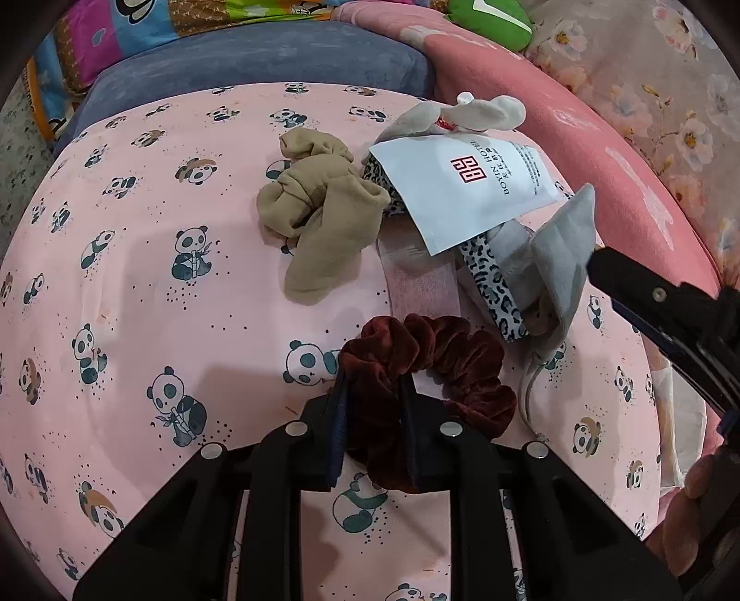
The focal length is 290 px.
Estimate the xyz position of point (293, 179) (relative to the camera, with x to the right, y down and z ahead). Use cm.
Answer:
(-3.9, -5.9, 12.3)

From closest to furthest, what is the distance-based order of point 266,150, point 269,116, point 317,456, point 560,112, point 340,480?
point 317,456 < point 340,480 < point 266,150 < point 269,116 < point 560,112

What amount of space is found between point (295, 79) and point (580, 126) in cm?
48.3

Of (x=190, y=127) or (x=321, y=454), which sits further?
(x=190, y=127)

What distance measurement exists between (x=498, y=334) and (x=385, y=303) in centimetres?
6.7

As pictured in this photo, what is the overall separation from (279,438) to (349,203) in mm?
85

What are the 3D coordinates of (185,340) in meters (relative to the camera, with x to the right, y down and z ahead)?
(-0.090, 0.018, 0.112)

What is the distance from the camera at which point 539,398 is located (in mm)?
142

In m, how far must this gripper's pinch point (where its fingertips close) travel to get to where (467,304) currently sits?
0.062

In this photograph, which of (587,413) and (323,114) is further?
(323,114)

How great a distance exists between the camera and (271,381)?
0.116m

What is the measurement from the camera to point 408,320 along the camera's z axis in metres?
0.128

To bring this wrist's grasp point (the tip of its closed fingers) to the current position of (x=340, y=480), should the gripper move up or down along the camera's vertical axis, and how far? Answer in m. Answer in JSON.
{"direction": "down", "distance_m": 0.041}

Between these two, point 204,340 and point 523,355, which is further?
point 523,355

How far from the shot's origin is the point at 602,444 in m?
0.138

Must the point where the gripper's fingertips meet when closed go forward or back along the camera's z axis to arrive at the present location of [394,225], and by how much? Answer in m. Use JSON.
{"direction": "forward", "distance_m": 0.028}

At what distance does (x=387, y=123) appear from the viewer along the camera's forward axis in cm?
22.1

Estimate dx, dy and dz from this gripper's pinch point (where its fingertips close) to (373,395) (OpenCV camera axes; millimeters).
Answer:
(-1, -2, -32)

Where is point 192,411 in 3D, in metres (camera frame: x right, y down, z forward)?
(-0.082, 0.048, 0.100)

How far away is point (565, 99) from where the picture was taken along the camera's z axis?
45.4 cm

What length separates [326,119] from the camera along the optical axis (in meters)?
0.205

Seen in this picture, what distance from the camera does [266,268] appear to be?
137 millimetres

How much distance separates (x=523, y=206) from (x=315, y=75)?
42.9 centimetres

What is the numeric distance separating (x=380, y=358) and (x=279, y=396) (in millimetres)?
48

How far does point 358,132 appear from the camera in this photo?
8.02 inches

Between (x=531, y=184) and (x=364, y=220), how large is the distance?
10.4cm

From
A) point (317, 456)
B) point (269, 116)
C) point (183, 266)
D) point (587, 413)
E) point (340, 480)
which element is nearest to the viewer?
point (317, 456)
